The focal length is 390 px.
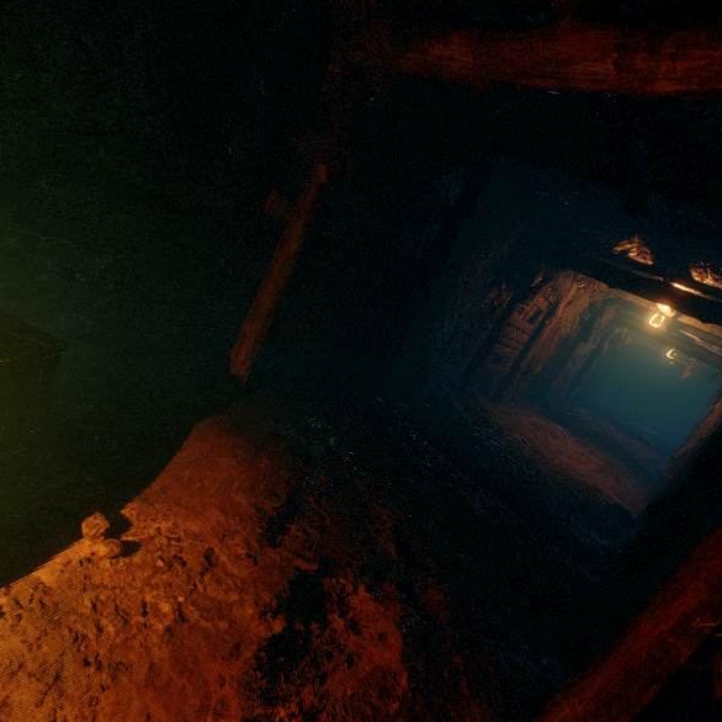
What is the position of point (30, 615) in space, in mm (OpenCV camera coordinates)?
(-1640, 1260, 1931)

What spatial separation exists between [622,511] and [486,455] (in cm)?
253

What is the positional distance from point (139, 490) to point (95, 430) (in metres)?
0.65

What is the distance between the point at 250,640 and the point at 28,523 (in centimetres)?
151

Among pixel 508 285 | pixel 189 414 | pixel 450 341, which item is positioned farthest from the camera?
pixel 450 341

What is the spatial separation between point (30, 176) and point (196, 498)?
293cm

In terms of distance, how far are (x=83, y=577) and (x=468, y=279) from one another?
730cm

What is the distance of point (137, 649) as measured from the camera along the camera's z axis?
2108mm

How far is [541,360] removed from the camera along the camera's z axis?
468 inches

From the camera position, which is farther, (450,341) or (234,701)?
(450,341)

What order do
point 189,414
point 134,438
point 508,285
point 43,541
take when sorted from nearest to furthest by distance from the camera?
point 43,541, point 134,438, point 189,414, point 508,285

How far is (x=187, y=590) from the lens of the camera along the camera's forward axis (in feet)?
8.23

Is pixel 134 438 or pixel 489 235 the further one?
pixel 489 235

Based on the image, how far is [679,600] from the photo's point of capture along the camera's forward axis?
1.95 m

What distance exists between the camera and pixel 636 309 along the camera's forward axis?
38.1 ft

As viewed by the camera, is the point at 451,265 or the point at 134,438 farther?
the point at 451,265

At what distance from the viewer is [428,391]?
30.1 feet

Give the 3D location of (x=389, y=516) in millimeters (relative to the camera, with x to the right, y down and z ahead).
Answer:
(293, 1586, 4043)

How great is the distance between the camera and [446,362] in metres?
10.2

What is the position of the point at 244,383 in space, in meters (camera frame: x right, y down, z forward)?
(-1.44, 0.28, 4.85)

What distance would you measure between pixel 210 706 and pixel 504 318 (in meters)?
8.51

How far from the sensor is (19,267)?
3.38 metres

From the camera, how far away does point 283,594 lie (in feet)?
8.88
